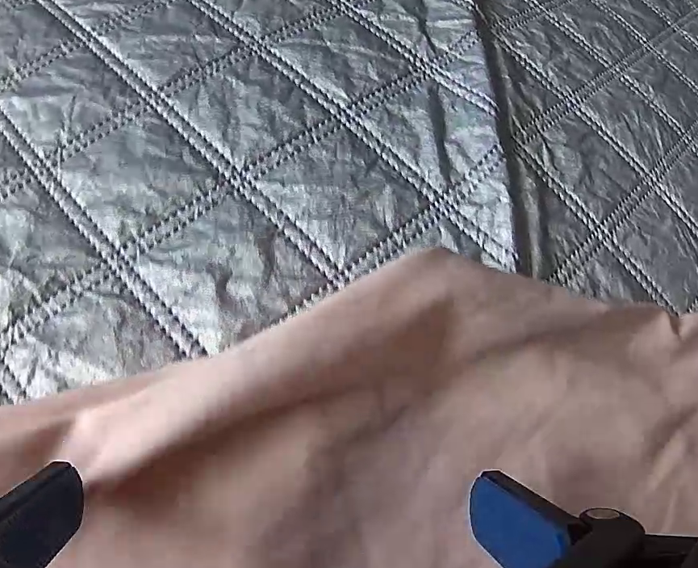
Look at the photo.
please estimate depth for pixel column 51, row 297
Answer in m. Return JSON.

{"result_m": 0.178}

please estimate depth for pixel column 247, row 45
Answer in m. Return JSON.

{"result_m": 0.242}

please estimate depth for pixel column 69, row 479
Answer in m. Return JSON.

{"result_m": 0.118}

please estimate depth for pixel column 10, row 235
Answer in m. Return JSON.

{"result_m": 0.183}

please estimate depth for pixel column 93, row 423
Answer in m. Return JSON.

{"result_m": 0.149}

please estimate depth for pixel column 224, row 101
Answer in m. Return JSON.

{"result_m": 0.224}

